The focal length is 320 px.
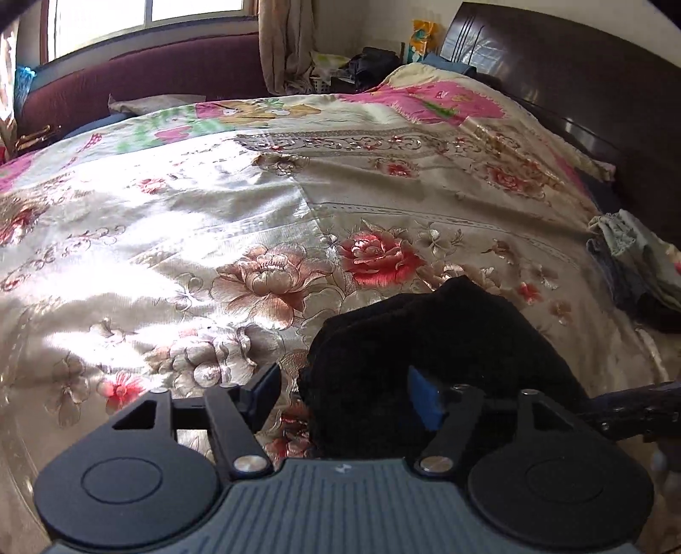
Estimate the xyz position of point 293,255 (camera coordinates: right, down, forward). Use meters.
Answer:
(-0.051, -0.046, 0.320)

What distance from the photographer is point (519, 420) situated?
74 mm

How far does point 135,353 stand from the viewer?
0.679ft

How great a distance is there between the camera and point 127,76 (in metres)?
1.121

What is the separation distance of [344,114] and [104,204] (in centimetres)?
62.8

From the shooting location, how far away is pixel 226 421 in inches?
2.99

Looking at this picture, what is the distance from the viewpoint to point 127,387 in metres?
0.184

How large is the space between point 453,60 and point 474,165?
923mm

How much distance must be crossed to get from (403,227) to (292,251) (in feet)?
0.478

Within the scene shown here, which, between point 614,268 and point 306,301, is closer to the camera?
point 306,301

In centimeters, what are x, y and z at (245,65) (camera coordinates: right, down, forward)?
(-57.5, -138.4, 143.5)

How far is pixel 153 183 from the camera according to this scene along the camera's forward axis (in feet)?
1.336

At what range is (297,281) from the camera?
0.968ft

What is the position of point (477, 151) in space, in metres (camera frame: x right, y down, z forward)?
(0.319, -0.355, 0.651)

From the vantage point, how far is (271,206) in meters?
0.380

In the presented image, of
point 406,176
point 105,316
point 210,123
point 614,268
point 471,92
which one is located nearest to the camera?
point 105,316

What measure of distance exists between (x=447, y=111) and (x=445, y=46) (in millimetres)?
792

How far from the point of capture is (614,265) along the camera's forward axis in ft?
1.175

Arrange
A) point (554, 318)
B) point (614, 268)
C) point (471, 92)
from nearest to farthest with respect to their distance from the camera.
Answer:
point (554, 318)
point (614, 268)
point (471, 92)

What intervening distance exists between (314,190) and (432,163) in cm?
28.7

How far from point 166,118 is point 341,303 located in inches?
32.54

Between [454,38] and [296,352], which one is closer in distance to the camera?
[296,352]
